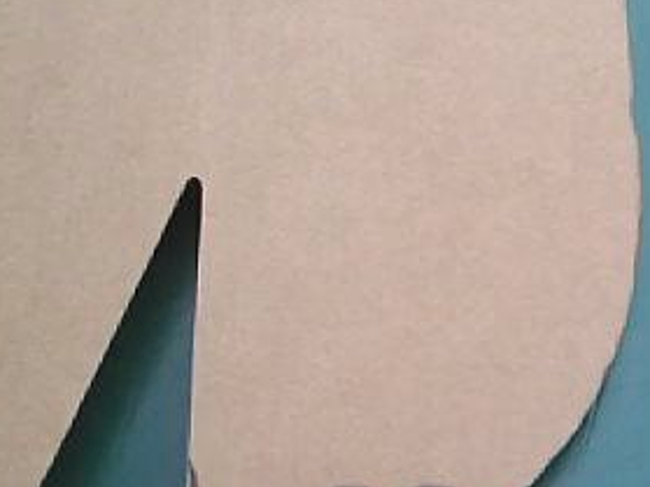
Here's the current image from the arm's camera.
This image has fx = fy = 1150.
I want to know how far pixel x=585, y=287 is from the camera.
approximately 24.6 cm

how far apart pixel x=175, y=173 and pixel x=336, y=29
approximately 5.4 cm

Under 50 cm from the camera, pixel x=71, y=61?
yes

